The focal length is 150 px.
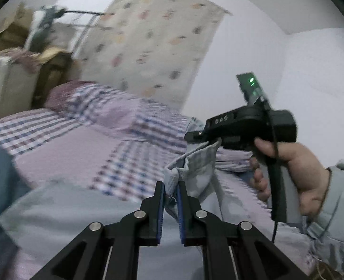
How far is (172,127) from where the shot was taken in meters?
0.95

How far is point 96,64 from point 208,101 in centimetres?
120.6

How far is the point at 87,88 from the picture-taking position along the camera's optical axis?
2.503 ft

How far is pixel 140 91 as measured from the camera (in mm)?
1303

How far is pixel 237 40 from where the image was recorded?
4.124 feet

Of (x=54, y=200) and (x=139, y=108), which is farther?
(x=139, y=108)

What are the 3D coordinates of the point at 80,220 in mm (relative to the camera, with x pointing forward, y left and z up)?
(220, 190, -163)

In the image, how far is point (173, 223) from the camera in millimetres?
344

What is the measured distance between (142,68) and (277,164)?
1380mm

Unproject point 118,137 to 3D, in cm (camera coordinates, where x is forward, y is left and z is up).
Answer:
(78.4, 30.1, 1.7)

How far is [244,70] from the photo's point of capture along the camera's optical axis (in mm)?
1385

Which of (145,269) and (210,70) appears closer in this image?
(145,269)

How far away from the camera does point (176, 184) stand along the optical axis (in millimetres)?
117

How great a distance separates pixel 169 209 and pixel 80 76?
152.4 centimetres

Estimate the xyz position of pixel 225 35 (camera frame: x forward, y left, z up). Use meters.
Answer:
(1.238, -0.613, 1.192)

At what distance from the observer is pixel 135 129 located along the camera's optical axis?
855 mm

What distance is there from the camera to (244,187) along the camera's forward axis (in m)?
1.01

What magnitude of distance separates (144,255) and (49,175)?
0.31 m

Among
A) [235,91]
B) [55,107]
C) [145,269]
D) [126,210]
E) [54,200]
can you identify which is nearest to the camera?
[145,269]

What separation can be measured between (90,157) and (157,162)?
347 mm

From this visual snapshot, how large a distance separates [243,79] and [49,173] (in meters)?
0.47

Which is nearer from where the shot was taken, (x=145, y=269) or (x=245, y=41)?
(x=145, y=269)

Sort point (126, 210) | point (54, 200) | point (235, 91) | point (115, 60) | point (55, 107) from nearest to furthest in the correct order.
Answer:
point (54, 200), point (126, 210), point (55, 107), point (115, 60), point (235, 91)
